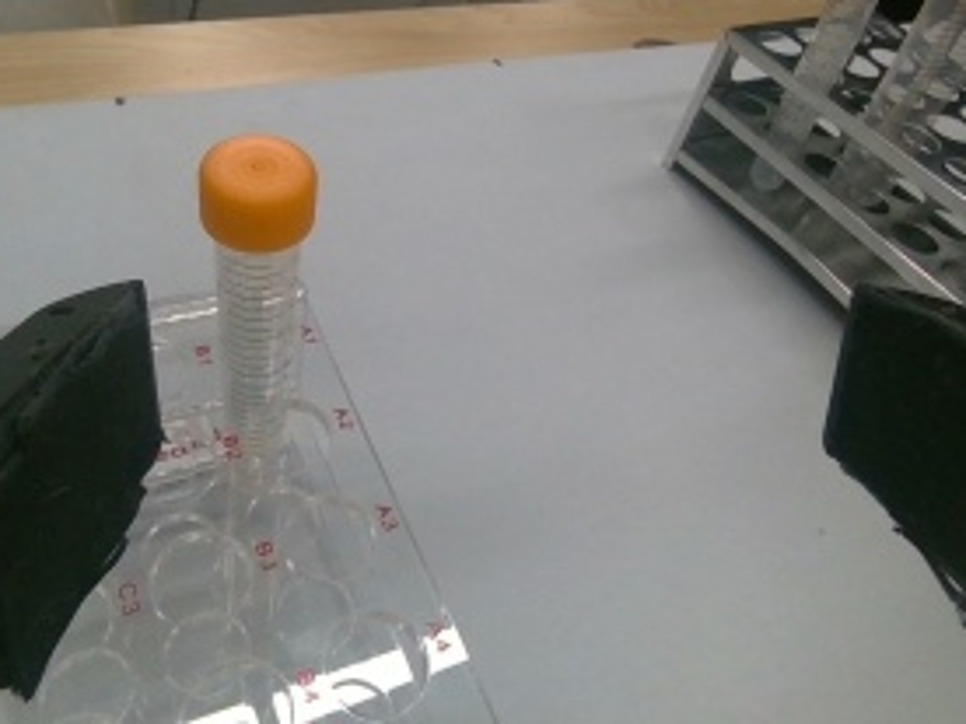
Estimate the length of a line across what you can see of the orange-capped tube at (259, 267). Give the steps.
Physical size ≈ 6.5 cm
Edge pixels: (259, 134), (259, 466)
Size in pixels = 466 - 134 = 332 px
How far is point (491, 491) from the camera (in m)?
0.236
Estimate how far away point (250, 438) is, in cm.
15.5
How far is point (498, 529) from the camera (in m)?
0.228
